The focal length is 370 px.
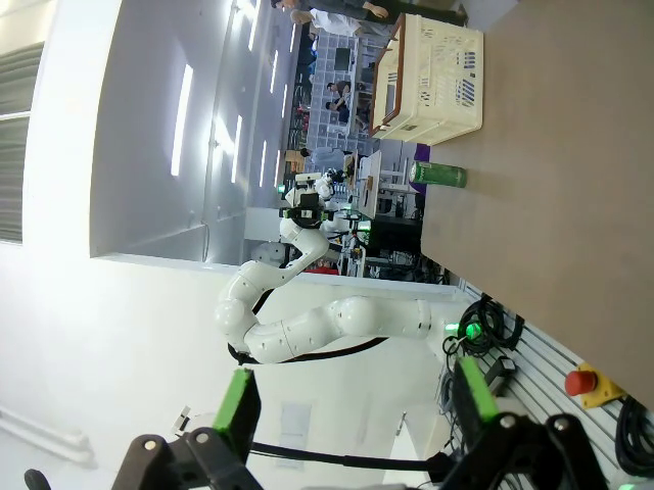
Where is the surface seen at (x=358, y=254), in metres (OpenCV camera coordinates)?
(0.298, 0.028, 3.275)

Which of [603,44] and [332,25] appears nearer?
[603,44]

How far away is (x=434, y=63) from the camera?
717 mm

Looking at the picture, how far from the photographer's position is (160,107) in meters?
2.629

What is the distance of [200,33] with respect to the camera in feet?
10.032

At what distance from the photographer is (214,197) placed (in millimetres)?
4357

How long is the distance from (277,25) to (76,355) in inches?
238.39

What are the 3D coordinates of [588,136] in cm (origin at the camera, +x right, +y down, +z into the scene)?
(36.1, -15.8, 39.5)

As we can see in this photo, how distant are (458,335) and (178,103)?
3047 millimetres

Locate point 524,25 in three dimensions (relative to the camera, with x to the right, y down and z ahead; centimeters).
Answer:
(37.8, -42.9, 52.8)

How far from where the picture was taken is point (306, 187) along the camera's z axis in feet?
3.542

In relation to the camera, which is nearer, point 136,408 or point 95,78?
point 95,78

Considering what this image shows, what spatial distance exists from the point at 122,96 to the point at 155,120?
0.551 meters

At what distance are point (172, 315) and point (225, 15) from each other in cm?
351.9

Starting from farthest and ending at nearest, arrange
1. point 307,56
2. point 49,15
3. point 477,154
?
point 307,56 → point 49,15 → point 477,154

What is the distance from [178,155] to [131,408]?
2232mm

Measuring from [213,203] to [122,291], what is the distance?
2.512 metres

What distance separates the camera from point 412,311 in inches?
38.32

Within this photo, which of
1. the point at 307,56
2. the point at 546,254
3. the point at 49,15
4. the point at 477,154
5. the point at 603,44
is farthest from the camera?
the point at 307,56

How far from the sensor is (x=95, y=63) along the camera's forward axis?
5.719 ft

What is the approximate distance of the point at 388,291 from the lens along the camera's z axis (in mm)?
2032

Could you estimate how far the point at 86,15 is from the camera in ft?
5.491

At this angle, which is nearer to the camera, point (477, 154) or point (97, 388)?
point (477, 154)
